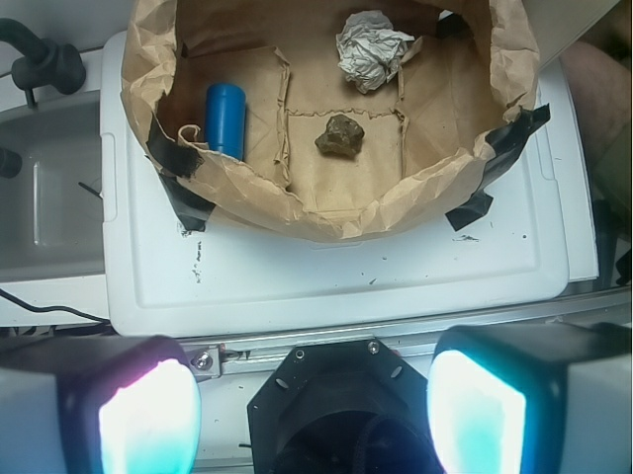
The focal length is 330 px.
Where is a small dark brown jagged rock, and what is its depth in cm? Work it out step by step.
Pixel: (341, 134)
Endpoints: (330, 156), (354, 120)
Apparent size = √((354 − 330)² + (156 − 120)²) = 43 px
Real size ≈ 3.7 cm
Depth = focal length × real size ÷ apparent size = 330 × 3.7 ÷ 43 = 28.4 cm
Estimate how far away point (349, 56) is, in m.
0.262
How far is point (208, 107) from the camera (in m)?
0.264
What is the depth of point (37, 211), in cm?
30.6
